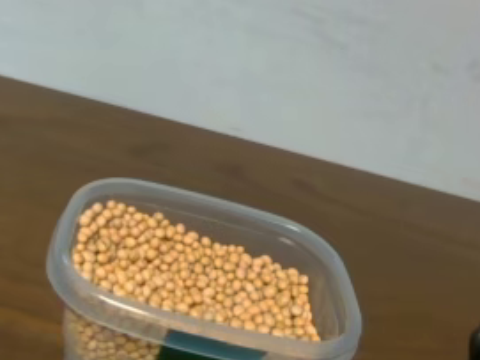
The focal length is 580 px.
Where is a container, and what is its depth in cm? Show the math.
Location: (108, 320)
Opposite edges: (47, 267), (358, 336)
Span in the image = sqrt((358 - 47)^2 + (336 - 267)^2) = 319 px
Physical span: about 14.8 cm
Distance = focal length * physical span / span in the image = 580 * 14.8 / 319 = 26.9 cm
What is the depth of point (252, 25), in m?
0.577
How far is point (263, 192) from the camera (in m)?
0.540
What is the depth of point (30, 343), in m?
0.313
